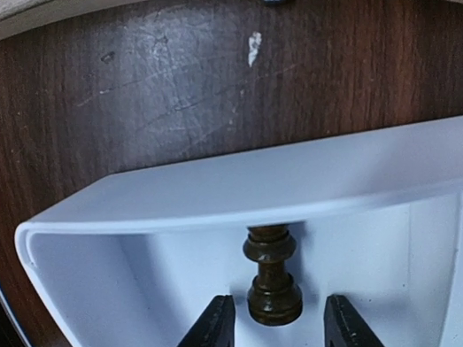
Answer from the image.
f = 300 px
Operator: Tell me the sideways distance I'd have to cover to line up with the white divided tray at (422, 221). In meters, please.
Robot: It's 0.042 m to the right.
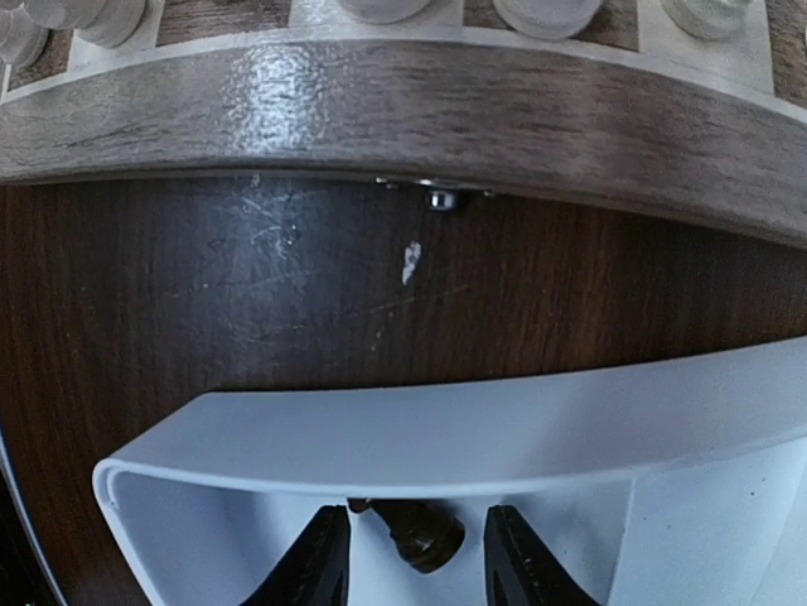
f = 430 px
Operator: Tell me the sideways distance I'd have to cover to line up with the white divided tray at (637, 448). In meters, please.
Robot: It's 0.034 m to the right.
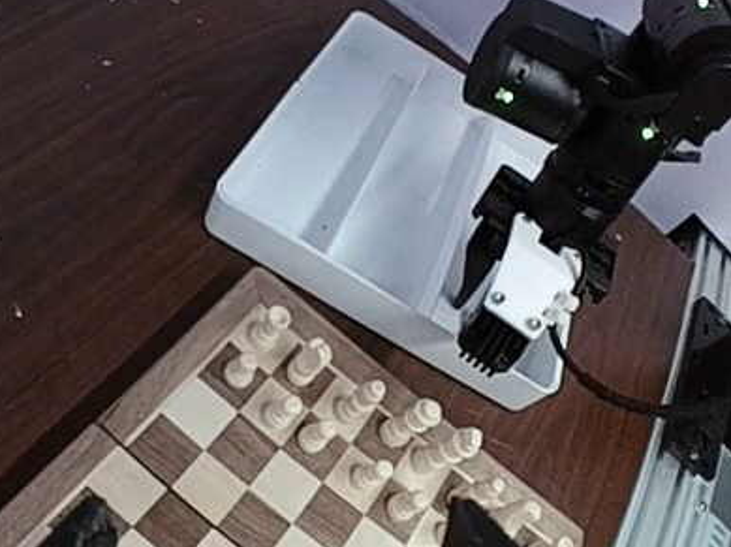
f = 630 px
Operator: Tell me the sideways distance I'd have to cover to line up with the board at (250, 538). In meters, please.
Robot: It's 0.014 m to the left.
